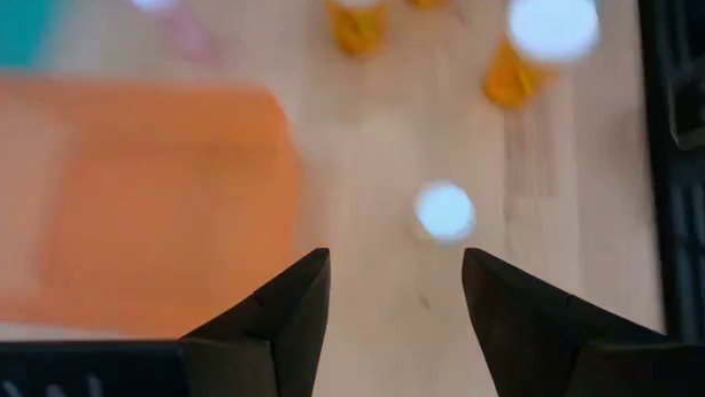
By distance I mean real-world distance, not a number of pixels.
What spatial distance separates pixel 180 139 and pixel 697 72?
0.343 metres

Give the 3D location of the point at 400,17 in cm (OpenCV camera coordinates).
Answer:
(3.5, -13.3, 27.4)

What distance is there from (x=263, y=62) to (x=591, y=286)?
26.8 centimetres

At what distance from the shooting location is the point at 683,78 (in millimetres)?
236

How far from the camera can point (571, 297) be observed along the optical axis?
7.0cm

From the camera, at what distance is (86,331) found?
240 mm

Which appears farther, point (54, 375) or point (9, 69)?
point (9, 69)

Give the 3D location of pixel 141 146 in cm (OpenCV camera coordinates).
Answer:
(-14.8, -3.7, 26.4)

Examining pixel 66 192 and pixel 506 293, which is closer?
pixel 506 293

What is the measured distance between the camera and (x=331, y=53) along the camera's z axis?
0.271 metres

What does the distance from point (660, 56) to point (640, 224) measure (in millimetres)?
118

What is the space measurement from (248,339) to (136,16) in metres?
0.317

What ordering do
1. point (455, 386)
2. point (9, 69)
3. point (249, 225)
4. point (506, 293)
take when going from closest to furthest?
1. point (506, 293)
2. point (455, 386)
3. point (249, 225)
4. point (9, 69)

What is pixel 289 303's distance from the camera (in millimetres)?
70

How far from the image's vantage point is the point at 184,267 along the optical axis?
24.4 cm

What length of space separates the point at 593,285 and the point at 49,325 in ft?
1.145

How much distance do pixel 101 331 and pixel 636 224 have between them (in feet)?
1.155

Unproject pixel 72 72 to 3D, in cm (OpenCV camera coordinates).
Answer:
(-20.8, -9.4, 28.0)

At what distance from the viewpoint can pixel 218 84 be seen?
0.271 metres

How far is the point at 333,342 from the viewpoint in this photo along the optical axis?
0.229m

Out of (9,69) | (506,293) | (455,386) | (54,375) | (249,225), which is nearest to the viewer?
(54,375)

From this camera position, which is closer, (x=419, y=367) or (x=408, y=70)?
(x=419, y=367)

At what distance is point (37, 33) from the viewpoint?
0.278 m
